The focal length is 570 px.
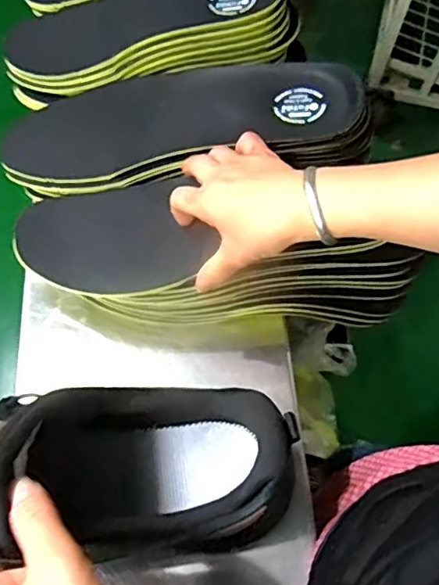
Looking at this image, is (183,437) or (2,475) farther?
(183,437)

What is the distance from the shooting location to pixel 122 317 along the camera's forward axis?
0.512m

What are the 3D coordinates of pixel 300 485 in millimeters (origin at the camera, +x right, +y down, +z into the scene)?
(63, 150, 459)

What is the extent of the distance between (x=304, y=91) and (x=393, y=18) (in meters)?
1.147

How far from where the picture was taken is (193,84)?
487 millimetres

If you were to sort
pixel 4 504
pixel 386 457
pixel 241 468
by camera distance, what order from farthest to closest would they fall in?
pixel 386 457
pixel 241 468
pixel 4 504

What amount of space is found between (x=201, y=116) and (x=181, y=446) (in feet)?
0.894

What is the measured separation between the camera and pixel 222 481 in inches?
16.22

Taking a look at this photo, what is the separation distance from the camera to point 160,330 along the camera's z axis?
20.56 inches

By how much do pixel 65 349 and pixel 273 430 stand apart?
10.37 inches

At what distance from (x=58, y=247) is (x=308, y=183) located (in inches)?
9.12

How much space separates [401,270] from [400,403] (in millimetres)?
819

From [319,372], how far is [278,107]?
2.633 feet

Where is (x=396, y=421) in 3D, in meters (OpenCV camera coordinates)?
(0.367, 0.268, 1.230)

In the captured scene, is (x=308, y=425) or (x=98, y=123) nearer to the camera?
(x=98, y=123)

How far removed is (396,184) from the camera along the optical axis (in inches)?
13.57

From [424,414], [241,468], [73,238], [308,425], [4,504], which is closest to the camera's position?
[4,504]

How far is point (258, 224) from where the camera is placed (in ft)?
1.253

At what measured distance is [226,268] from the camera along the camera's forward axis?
421 millimetres

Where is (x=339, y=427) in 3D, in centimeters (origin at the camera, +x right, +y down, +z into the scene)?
(24.7, 27.8, 121.5)

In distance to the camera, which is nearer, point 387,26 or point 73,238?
point 73,238

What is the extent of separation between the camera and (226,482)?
409mm

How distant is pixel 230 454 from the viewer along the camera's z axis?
426 mm
